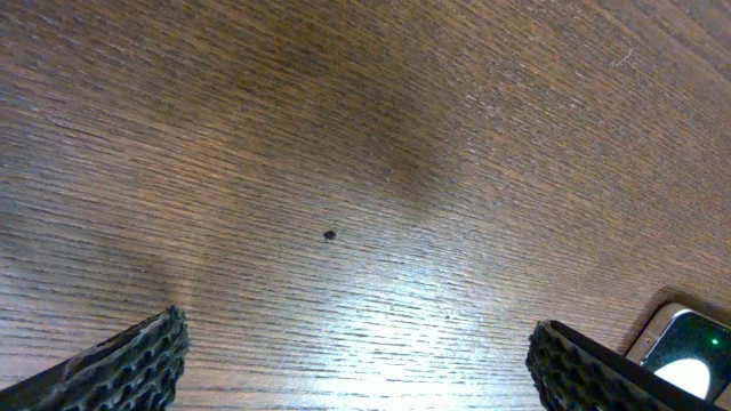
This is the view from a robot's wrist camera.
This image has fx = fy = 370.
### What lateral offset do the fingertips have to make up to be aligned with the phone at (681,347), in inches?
Just about 5.7 in to the right.

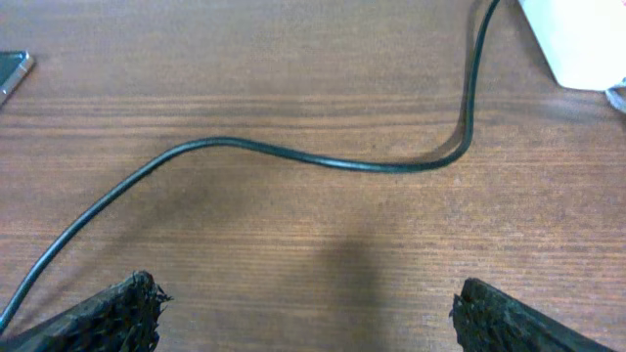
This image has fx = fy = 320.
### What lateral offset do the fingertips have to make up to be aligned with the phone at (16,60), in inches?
Just about 9.2 in to the left.

